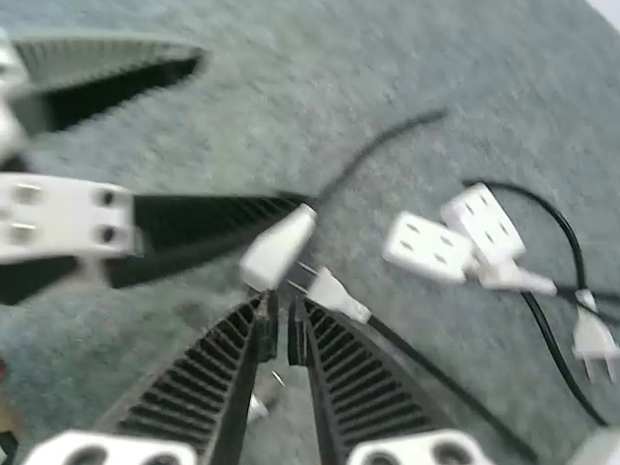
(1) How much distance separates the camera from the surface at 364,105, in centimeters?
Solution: around 31.2 cm
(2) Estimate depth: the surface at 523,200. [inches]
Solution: around 11.9 in
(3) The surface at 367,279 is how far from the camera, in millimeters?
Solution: around 273 mm
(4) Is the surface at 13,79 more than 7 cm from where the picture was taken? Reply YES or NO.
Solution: YES
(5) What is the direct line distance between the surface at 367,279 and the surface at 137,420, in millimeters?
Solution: around 204 mm
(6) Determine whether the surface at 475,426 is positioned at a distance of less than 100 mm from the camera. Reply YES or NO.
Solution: NO
